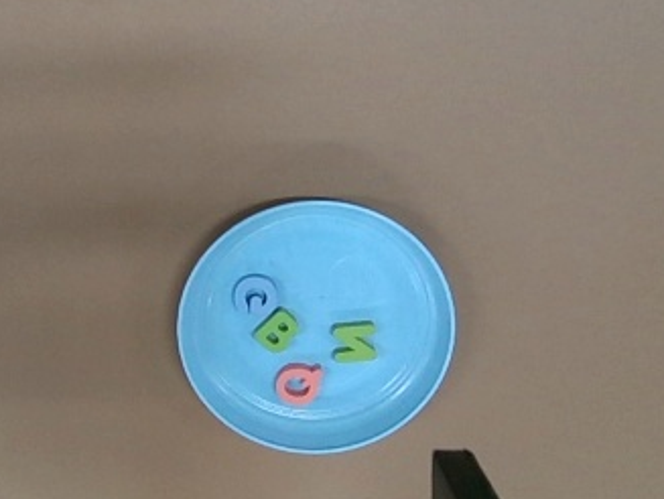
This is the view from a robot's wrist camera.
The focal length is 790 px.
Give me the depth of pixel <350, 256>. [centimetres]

I'd say 57.3 centimetres.

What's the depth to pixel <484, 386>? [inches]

Maybe 24.4 inches.

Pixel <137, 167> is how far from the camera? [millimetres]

Estimated at 541 millimetres.

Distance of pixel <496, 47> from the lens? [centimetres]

The camera is 53.2 centimetres from pixel <496, 47>.

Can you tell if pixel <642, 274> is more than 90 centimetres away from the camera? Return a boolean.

false

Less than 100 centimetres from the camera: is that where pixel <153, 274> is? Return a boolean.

true

